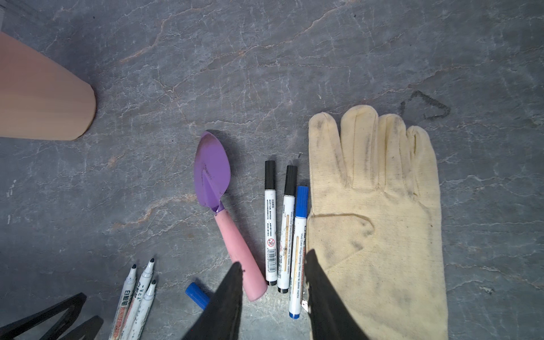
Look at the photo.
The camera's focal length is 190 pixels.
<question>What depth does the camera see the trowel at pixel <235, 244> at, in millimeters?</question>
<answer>Depth: 221 millimeters.</answer>
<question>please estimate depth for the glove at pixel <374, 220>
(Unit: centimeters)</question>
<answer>Depth: 20.5 centimeters.</answer>
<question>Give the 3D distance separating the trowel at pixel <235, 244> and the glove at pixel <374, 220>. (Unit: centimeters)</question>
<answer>It comes to 15.6 centimeters.</answer>
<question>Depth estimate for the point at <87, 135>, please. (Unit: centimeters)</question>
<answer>It's roughly 34.0 centimeters from the lens.</answer>
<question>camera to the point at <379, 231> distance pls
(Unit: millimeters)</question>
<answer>That's 202 millimeters.</answer>
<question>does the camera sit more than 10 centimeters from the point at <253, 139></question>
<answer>Yes.</answer>
